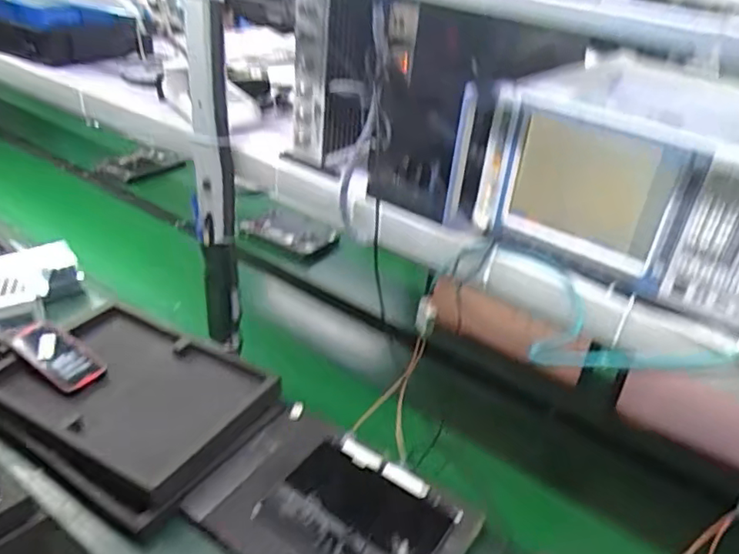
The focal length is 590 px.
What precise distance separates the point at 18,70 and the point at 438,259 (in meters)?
0.920

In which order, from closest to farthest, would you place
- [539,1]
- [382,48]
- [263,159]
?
[539,1], [382,48], [263,159]

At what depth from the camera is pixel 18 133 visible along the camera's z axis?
192.4 cm

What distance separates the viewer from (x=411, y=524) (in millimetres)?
1124

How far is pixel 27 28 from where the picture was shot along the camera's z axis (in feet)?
3.627

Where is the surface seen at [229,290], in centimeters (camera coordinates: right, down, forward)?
(-23.7, 2.3, 102.2)

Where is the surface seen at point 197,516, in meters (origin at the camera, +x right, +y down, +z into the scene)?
(-0.244, 0.342, 0.864)

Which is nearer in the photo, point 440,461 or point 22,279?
point 440,461

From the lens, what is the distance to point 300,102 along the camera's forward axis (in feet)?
2.681

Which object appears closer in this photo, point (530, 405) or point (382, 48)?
point (382, 48)

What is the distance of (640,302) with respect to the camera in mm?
636

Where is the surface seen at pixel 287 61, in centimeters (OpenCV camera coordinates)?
(-18.5, -49.0, 136.7)

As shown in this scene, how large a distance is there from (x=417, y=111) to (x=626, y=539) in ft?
2.390

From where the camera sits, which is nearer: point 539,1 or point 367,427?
point 539,1

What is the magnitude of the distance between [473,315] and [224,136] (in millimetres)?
554

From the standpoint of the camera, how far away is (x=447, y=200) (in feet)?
2.443

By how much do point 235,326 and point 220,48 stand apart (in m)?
0.471

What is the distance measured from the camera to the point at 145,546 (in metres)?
0.853

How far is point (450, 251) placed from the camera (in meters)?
0.738

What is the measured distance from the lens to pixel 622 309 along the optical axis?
65.0cm

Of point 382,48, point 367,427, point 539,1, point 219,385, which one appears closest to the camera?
point 539,1

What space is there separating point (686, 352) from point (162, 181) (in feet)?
4.911

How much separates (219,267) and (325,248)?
1.760 feet
